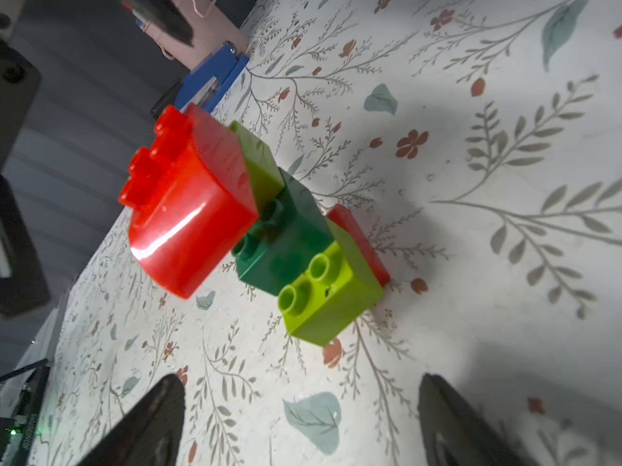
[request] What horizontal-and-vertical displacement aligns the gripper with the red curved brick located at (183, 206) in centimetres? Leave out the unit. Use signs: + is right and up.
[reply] [-3.0, 5.3]
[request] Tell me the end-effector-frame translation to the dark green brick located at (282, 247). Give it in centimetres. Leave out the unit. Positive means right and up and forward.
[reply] [-0.9, 2.7, 3.2]
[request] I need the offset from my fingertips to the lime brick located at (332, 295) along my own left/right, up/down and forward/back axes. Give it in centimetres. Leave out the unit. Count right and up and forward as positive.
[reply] [0.8, 1.8, 1.9]
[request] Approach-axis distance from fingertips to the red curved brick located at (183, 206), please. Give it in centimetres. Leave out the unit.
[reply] 0.8
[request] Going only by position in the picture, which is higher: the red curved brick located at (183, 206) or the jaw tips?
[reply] the red curved brick located at (183, 206)
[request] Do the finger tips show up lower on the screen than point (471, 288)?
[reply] yes
